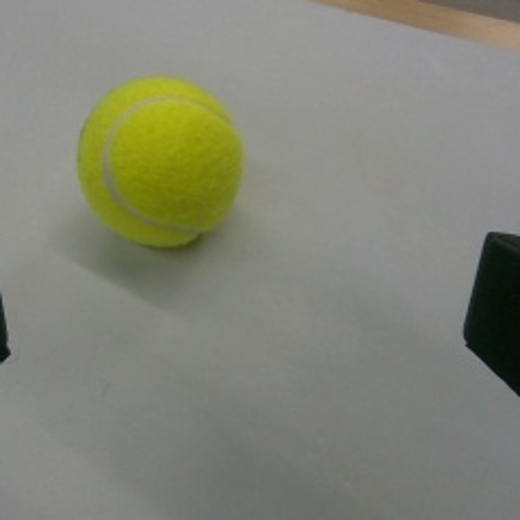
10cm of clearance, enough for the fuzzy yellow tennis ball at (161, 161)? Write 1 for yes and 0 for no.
1
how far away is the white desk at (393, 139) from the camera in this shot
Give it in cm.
25.0cm
